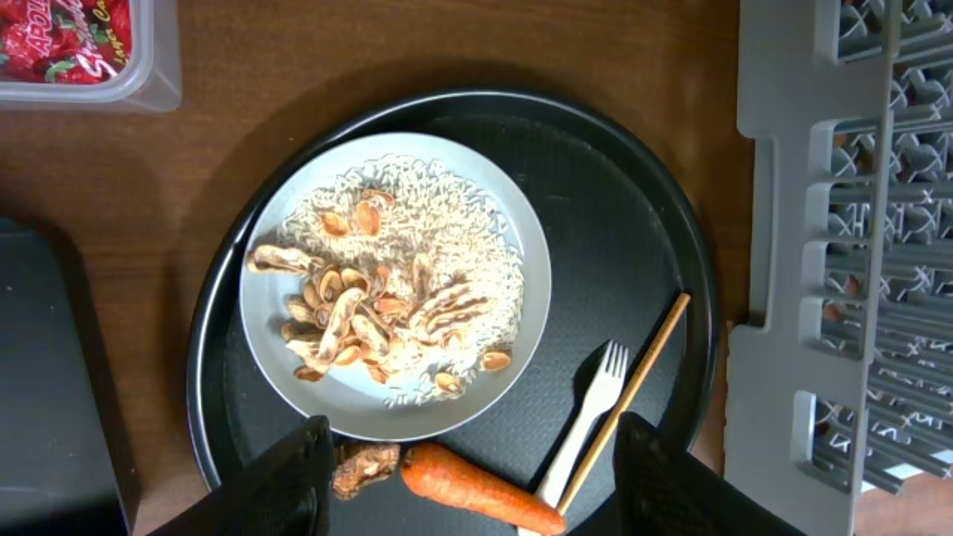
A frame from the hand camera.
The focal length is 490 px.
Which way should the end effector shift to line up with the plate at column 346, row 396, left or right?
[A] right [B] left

B

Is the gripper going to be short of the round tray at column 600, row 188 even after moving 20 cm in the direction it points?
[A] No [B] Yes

B

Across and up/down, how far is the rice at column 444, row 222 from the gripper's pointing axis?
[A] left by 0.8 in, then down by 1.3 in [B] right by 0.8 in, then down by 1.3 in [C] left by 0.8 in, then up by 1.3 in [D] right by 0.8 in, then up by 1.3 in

A

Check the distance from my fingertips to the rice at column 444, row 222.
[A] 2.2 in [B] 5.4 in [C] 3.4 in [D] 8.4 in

D

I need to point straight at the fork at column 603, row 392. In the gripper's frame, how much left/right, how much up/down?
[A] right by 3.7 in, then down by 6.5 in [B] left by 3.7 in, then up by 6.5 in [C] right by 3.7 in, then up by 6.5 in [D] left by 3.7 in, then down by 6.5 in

A

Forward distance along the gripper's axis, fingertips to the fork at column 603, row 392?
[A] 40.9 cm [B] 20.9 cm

B

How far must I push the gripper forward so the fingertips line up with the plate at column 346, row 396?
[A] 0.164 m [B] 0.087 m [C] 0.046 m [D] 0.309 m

A

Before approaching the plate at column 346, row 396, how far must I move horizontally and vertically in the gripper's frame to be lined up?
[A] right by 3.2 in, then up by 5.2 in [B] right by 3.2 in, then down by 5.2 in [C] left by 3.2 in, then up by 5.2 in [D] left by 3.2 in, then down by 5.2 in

D

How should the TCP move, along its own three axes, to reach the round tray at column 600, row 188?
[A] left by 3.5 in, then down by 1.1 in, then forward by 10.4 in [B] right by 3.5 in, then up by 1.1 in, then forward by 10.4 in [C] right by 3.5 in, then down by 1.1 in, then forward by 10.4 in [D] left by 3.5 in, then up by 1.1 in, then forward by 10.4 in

C

